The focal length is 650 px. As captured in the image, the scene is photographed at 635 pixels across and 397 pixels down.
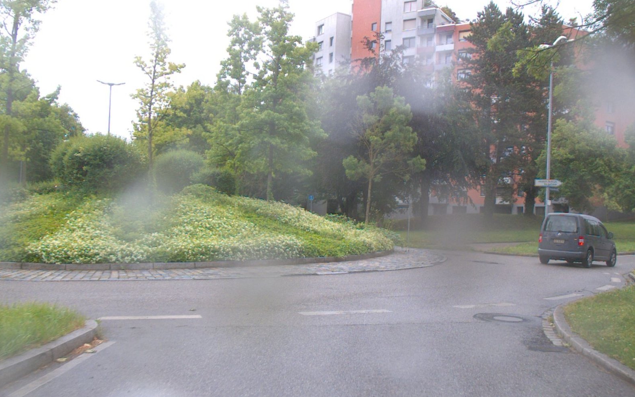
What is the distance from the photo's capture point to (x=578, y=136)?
43.1 metres

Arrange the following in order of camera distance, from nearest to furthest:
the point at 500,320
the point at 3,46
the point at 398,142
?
the point at 500,320 < the point at 3,46 < the point at 398,142

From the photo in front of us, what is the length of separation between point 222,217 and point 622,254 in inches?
891

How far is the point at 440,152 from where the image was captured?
5700 centimetres

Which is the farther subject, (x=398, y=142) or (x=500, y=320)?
(x=398, y=142)

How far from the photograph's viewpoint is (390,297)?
11598 mm

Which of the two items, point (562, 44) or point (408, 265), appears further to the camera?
point (408, 265)

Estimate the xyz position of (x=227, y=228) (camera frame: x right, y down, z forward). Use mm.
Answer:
(-2602, 815, 18668)

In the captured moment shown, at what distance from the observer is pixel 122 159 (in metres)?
21.7

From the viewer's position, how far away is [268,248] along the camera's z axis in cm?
1726

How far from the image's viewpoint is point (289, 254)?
17545mm

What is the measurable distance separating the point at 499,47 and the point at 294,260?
335 inches

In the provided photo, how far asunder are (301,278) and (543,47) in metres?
6.67

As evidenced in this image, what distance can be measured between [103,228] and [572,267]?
14594 mm

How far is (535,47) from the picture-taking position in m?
11.4

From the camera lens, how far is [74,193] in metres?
21.5

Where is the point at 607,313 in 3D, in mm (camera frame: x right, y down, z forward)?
(4114, 1552, 9223)

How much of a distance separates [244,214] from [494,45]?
12000 mm

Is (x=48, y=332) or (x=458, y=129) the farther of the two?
(x=458, y=129)

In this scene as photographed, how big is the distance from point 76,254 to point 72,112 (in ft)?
210

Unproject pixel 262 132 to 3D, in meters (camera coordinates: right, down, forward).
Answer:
(-2.10, -2.39, 24.79)

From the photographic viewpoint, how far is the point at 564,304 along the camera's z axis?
11.0 meters

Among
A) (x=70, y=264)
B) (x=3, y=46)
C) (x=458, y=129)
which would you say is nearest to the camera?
(x=70, y=264)
